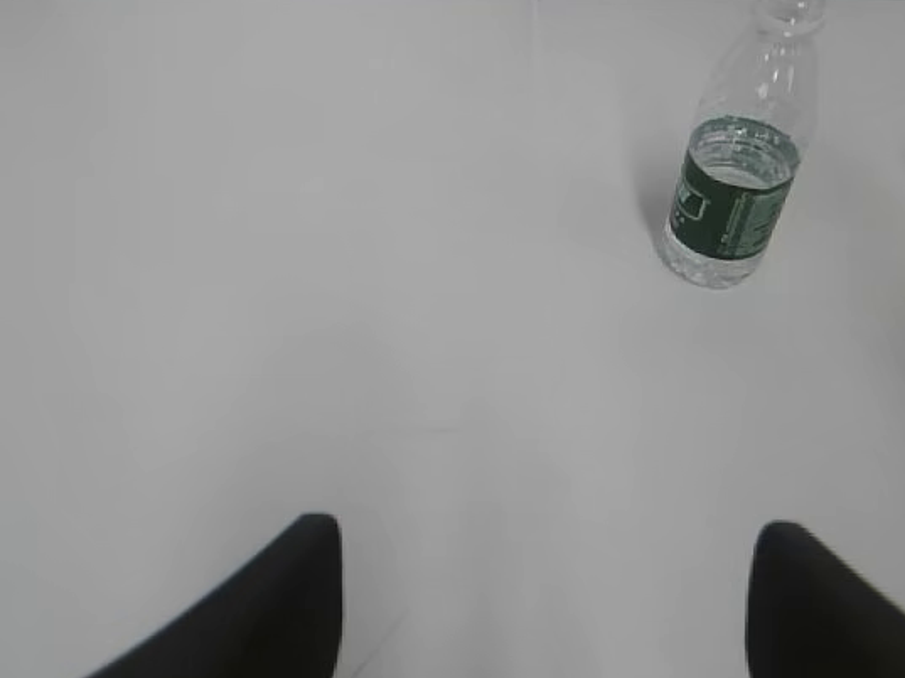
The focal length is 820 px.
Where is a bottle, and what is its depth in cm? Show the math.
Position in the image: (754, 122)
Edges: (699, 105), (804, 146)
Apparent span = sqrt((804 - 699)^2 + (146 - 105)^2) = 113 px
True span ≈ 5.6 cm
Depth = focal length * true span / apparent span = 820 * 5.6 / 113 = 40.6 cm
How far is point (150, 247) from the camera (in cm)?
48.2
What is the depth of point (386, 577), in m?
0.362
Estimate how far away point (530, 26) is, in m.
0.663
